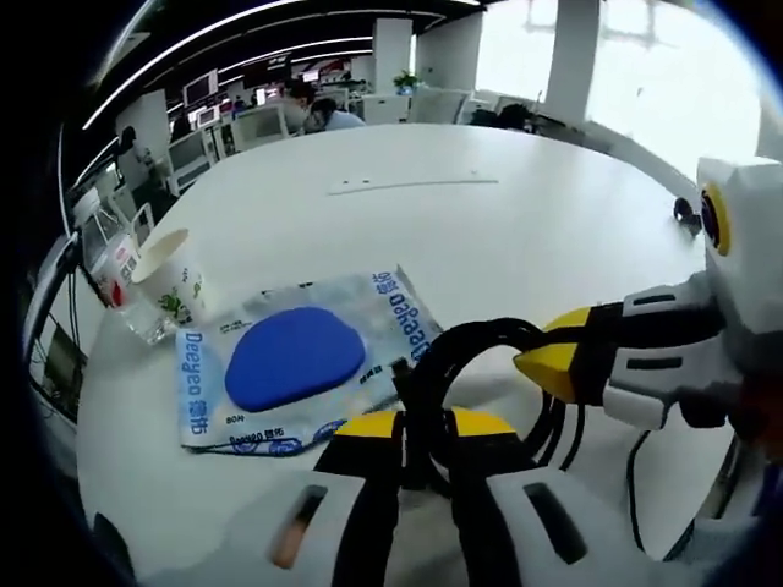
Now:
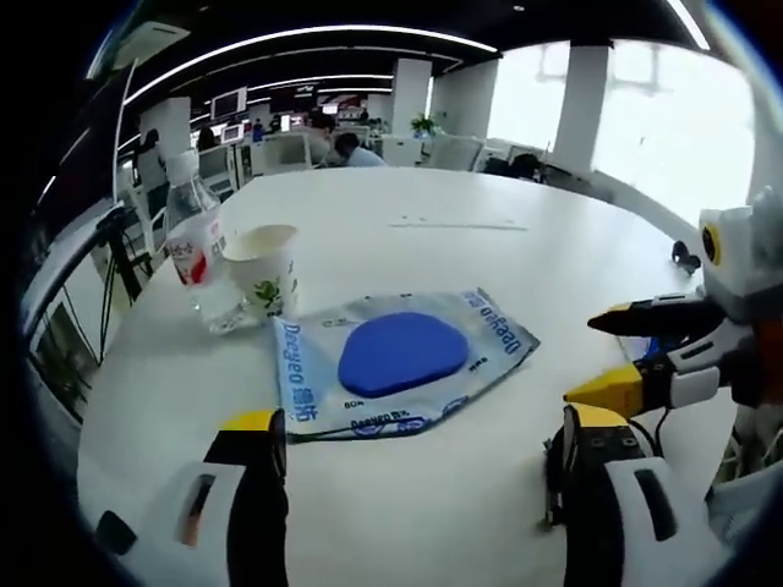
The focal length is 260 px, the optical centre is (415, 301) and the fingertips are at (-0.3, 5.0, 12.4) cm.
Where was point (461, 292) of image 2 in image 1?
[374, 274]
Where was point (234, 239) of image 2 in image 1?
[144, 255]
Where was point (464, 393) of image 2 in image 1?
[342, 414]
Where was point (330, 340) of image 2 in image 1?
[226, 347]
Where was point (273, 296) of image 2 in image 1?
[177, 307]
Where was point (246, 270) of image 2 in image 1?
[151, 287]
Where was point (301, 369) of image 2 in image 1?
[200, 380]
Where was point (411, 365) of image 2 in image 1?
[295, 374]
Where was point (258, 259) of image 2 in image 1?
[150, 277]
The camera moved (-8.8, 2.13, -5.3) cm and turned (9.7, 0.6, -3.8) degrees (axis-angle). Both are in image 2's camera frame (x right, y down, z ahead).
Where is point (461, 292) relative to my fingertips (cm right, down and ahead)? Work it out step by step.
Same point in image 1: (374, 274)
Lens distortion: small
Corrected for the turn = (374, 274) rotated by (-9.7, -0.6, 3.8) degrees = (372, 315)
Parallax in x = 372 − 461 = -89 px
Pixels from centre = 372 − 415 = -43 px
Depth = (focal length × move right − pixels from centre × move ahead) / parallax = (260 × (-8.8) − (-43) × (-5.3)) / (-89) = (-2288 − 227.9) / (-89) = -2515.9 / (-89) = 28.3 cm
Right of the camera = (x − centre x) × depth / focal length = (461 − 415) × 28.3 / 260 = 5.0 cm
Down from the camera = (y − centre y) × depth / focal length = (292 − 301) × 28.3 / 260 = -1.0 cm
From the fingertips = (right, down, depth) − fingertips = (5.0, -1.0, 28.3) − (-0.3, 5.0, 12.4) = (5.3, -6.0, 15.9) cm
Is that point where the fingertips would close? no
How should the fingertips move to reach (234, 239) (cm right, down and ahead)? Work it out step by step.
Same point in image 1: (144, 255)
Lens distortion: too large to triangulate
Estimated depth ≈ 19.9 cm
Right of the camera ≈ -17.4 cm
Down from the camera ≈ -6.0 cm
From the fingertips = (right, down, depth) − fingertips = (-17.4, -6.0, 19.9) − (-0.3, 5.0, 12.4) = (-17.1, -11.0, 7.5) cm
Is that point where the fingertips would close? no
